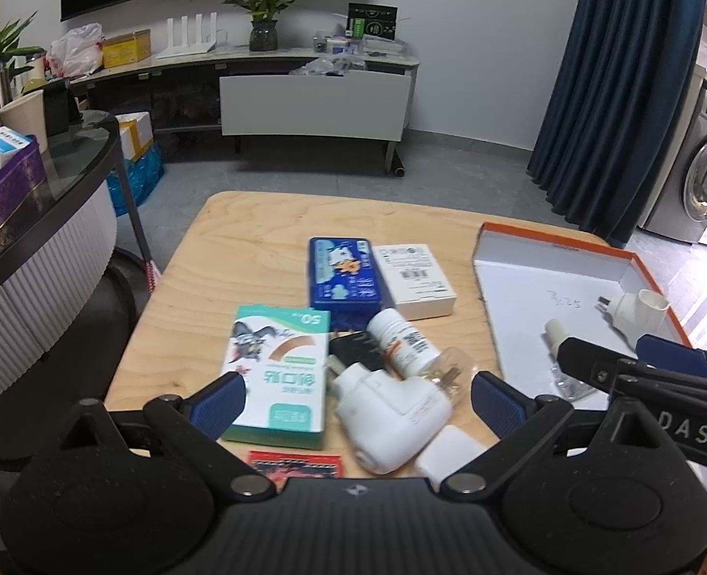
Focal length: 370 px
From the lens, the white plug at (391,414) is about 7.9 in away.
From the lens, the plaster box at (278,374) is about 9.1 in away.
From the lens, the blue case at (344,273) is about 12.1 in away.
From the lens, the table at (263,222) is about 16.1 in away.
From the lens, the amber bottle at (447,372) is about 9.8 in away.
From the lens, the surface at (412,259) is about 13.4 in away.
